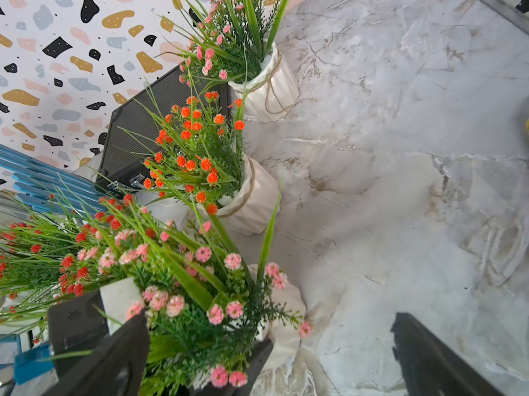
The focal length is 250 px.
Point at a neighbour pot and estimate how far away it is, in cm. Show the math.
Location: (246, 214)
Edges: (236, 231), (264, 169)
Apparent size = sqrt((264 - 236)^2 + (231 - 169)^2) = 68 px
Real size: about 8.1 cm
Depth = focal length * real size / apparent size = 250 * 8.1 / 68 = 29.8 cm
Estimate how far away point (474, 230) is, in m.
0.235
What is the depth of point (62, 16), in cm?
47.4
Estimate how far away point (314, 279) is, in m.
0.288
